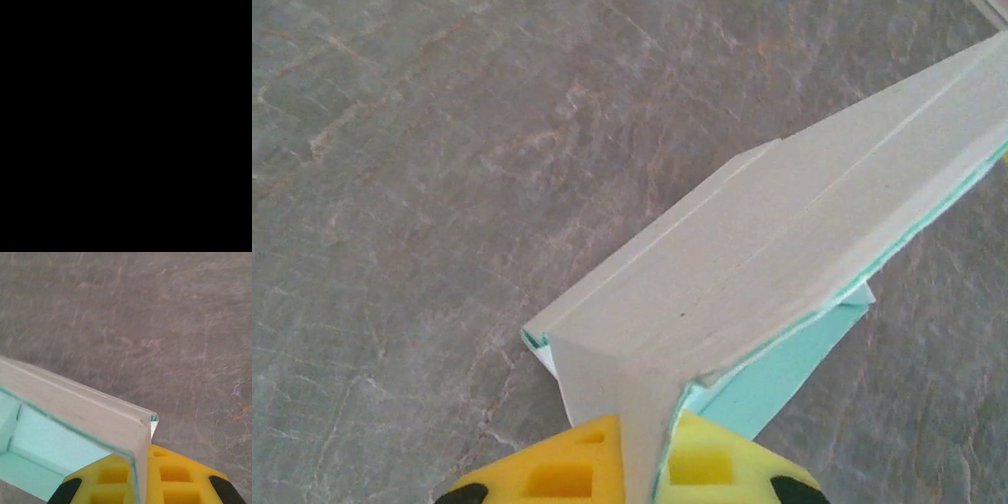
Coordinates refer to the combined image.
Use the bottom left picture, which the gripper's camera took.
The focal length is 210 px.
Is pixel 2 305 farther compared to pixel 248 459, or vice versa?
pixel 2 305

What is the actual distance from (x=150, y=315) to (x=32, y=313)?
0.168 metres

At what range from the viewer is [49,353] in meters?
0.278

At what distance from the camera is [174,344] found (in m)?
0.270

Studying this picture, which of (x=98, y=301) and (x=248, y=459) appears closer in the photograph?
(x=248, y=459)

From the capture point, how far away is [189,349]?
0.874 feet

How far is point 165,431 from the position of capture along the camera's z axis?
236 mm

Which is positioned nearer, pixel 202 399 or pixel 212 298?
pixel 202 399

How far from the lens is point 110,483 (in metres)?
0.074

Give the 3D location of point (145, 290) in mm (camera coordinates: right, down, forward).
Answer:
(29, -130, 301)

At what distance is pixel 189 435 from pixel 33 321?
25.7 centimetres

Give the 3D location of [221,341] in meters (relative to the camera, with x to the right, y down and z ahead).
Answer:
(0.129, -0.049, 0.267)

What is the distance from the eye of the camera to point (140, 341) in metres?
0.275

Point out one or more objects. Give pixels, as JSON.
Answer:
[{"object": "box", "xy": [51, 436]}]

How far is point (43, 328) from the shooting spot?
11.46 inches

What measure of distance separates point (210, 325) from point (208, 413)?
123mm

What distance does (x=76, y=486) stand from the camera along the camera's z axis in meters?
0.062
